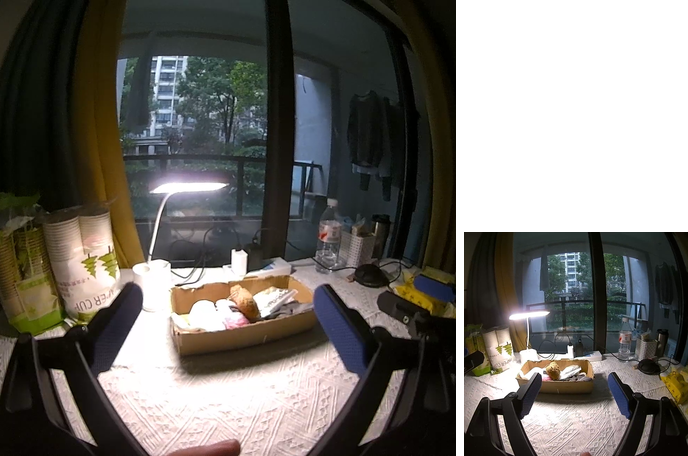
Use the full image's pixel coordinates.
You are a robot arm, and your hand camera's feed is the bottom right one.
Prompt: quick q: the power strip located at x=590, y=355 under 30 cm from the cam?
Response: No

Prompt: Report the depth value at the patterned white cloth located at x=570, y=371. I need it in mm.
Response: It's about 355 mm away.

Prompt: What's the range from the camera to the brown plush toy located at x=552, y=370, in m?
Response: Estimated at 0.333 m.

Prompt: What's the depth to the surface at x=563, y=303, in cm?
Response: The surface at x=563, y=303 sits about 62.5 cm away.

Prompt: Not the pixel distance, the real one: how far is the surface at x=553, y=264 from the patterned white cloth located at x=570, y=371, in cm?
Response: Estimated: 64.4 cm.

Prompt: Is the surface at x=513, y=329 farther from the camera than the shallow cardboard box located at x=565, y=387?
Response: Yes

